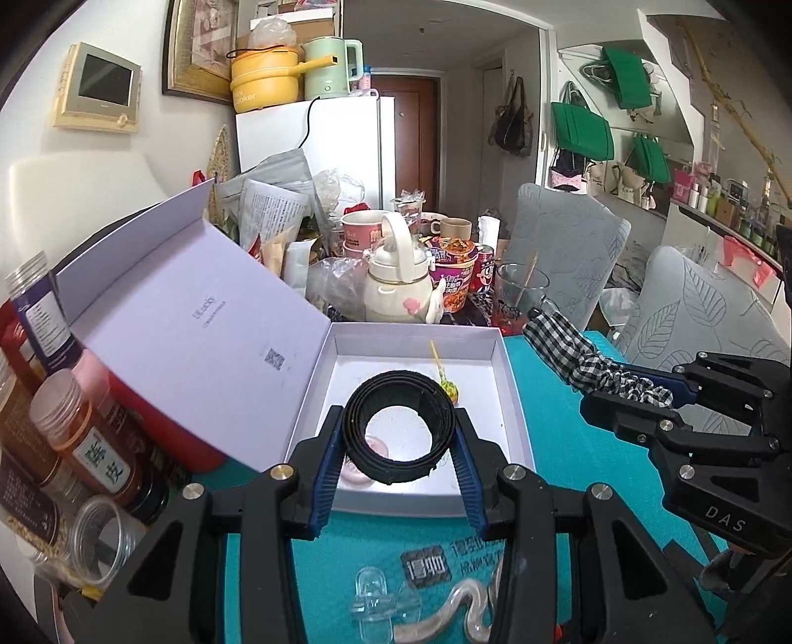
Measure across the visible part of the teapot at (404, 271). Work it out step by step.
True size ≈ 13.2 cm
Opposite edges: (404, 219), (404, 322)
Apparent size = 322 - 219 = 103 px
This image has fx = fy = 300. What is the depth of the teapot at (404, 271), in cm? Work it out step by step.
Depth = focal length × true size / apparent size = 300 × 13.2 / 103 = 38.4 cm
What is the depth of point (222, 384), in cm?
23.1
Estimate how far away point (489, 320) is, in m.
0.524
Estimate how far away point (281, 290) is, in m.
0.348
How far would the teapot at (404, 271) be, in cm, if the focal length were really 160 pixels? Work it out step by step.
Depth = focal length × true size / apparent size = 160 × 13.2 / 103 = 20.5 cm
